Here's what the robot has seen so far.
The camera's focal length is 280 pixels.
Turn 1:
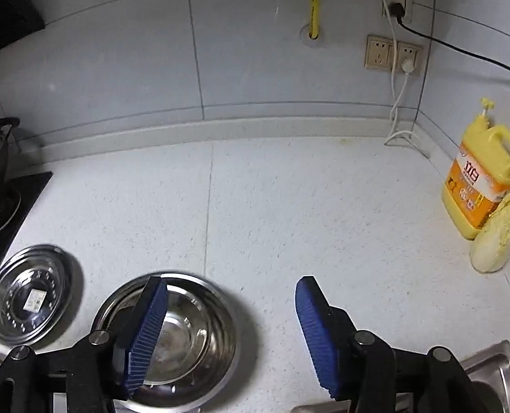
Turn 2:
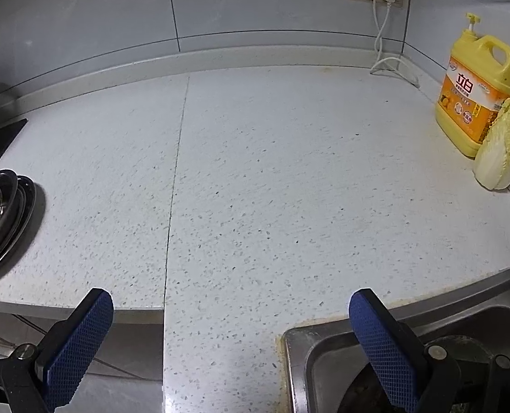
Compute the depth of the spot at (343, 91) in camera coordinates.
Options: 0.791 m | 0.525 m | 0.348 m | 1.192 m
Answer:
0.525 m
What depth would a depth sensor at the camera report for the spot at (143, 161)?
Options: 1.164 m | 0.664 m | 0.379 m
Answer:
0.379 m
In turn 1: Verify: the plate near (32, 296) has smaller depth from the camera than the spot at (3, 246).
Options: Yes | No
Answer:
Yes
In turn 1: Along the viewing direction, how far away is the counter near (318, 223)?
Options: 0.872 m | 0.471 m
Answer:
0.471 m
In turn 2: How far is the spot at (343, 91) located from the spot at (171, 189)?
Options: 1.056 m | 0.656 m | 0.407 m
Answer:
0.407 m
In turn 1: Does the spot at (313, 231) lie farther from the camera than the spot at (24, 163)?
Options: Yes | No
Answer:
No
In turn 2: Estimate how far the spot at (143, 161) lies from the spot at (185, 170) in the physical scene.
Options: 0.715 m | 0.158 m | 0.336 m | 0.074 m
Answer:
0.074 m
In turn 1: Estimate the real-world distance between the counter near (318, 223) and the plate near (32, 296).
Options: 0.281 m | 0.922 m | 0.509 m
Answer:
0.509 m
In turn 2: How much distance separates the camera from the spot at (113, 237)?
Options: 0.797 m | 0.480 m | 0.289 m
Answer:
0.289 m
